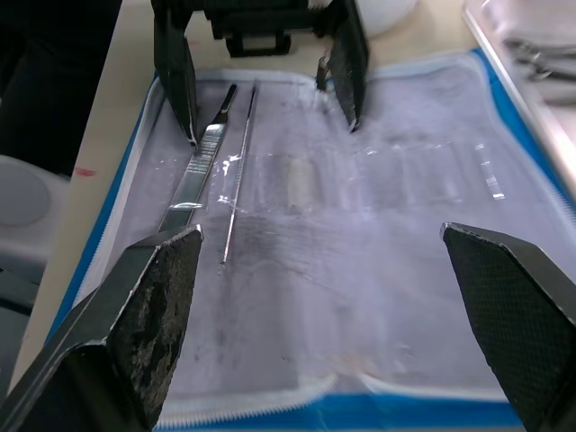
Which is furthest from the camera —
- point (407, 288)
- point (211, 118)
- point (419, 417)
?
point (211, 118)

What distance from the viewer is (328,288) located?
0.121m

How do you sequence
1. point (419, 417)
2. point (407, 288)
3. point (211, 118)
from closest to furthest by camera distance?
point (419, 417)
point (407, 288)
point (211, 118)

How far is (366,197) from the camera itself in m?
0.146

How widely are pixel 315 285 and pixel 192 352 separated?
0.149 ft

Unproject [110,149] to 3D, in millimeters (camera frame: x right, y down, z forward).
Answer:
(-82, -29, 159)

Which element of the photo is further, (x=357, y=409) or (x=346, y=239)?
(x=346, y=239)

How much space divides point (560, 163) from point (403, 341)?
0.420 ft

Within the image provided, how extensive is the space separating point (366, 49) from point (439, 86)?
0.155ft

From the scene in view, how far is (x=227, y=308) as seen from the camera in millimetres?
115

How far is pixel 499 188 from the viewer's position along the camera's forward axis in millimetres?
153

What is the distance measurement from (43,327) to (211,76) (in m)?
0.136

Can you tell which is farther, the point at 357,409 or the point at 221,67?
the point at 221,67

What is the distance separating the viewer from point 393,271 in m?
0.127

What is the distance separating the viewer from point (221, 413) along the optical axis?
0.335 ft

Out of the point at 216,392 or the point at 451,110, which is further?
the point at 451,110

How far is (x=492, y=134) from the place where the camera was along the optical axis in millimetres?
174

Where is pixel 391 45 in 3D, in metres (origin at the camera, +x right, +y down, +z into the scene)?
(0.064, -0.105, 0.219)

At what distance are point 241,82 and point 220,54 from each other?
0.116ft

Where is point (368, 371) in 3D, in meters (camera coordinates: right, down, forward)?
(0.025, 0.050, 0.111)

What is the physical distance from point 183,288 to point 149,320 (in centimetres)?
2.1

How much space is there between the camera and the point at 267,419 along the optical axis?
10.2 centimetres

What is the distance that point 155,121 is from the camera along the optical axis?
0.168 meters
